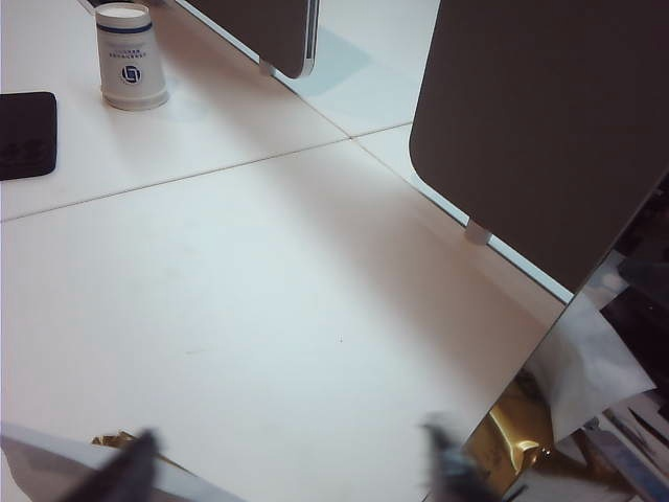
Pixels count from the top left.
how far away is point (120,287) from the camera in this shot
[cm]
34.3
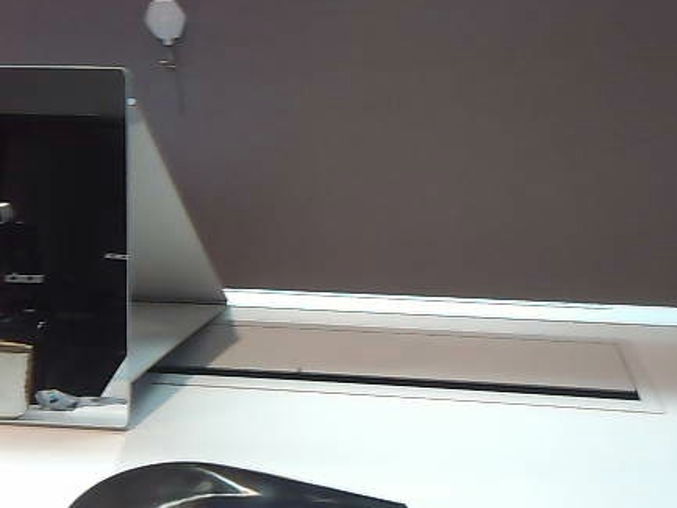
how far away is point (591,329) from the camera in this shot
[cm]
61.8
